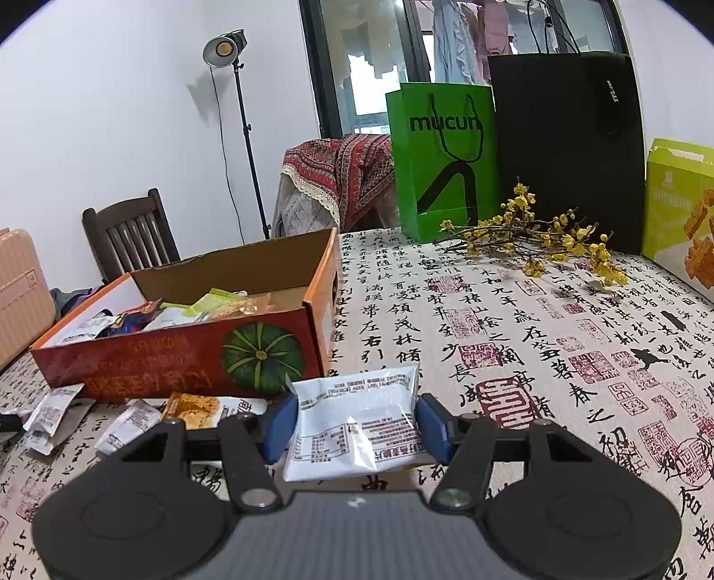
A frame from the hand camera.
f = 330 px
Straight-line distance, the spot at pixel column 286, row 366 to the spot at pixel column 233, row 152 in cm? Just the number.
171.3

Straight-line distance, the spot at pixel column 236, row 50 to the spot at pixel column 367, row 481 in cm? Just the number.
182.3

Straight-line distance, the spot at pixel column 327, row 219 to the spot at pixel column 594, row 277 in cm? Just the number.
86.0

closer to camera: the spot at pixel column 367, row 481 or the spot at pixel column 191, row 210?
spot at pixel column 367, row 481

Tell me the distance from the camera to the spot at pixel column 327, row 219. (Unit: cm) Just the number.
104.4

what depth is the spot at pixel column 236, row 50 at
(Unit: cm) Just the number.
113.5

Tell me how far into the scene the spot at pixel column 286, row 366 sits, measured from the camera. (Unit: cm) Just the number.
21.2

